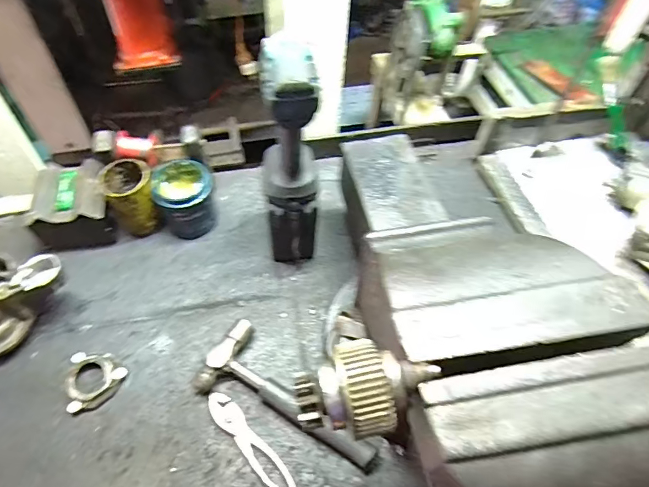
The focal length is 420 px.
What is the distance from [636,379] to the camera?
31.4 cm

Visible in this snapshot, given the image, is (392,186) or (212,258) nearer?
(392,186)

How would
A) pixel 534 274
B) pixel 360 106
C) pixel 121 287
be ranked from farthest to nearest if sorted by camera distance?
1. pixel 360 106
2. pixel 121 287
3. pixel 534 274

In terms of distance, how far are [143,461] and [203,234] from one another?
357mm

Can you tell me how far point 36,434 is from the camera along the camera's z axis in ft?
1.704

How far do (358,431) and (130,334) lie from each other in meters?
0.452

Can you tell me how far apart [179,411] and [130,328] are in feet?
0.508

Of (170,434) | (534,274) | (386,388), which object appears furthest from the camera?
(170,434)

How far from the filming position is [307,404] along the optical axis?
287mm

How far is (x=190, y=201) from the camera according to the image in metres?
0.642

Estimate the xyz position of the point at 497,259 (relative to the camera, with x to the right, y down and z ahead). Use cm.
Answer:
(15.5, 1.4, 40.0)

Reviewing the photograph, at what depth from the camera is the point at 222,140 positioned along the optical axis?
3.336 feet

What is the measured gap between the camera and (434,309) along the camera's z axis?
0.347m

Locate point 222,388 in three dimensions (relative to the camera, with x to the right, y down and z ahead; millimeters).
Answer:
(-139, 196, 562)

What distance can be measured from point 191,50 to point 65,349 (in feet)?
6.619

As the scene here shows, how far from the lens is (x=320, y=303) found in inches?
25.42

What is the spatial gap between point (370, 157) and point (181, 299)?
35.8 cm

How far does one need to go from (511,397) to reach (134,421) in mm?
462

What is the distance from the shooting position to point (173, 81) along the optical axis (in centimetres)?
222.9

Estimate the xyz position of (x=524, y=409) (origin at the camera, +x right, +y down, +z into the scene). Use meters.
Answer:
(0.133, 0.111, 0.299)

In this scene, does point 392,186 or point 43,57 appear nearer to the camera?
point 392,186

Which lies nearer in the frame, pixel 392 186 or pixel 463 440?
pixel 463 440

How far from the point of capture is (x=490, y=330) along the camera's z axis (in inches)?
13.08
